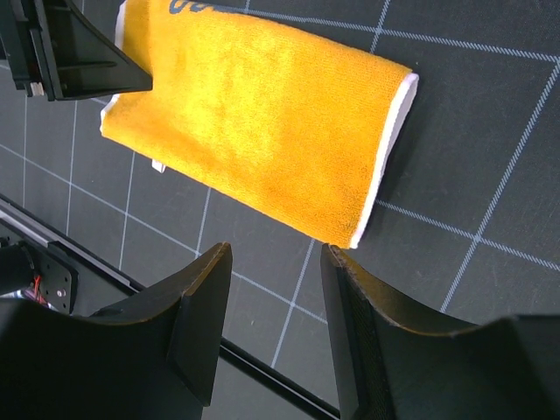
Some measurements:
Input: camera to the towel seen at (x=255, y=122) distance pls
Output: 0.259 m.
Input: camera to the spot at (x=444, y=141) distance pls
Output: 0.218 m.
Input: camera to the spot at (x=52, y=270) distance pls
Output: 0.446 m.
Input: camera to the spot at (x=510, y=185) distance pls
Output: 0.204 m.
